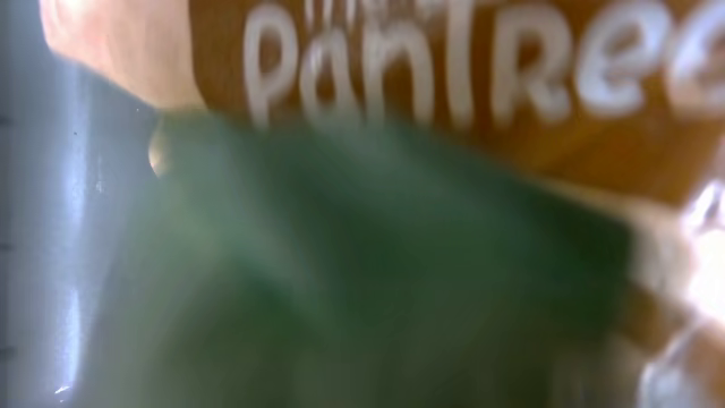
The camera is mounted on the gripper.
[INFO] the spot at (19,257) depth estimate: 101mm
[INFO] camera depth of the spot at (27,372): 110mm
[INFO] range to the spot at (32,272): 103mm
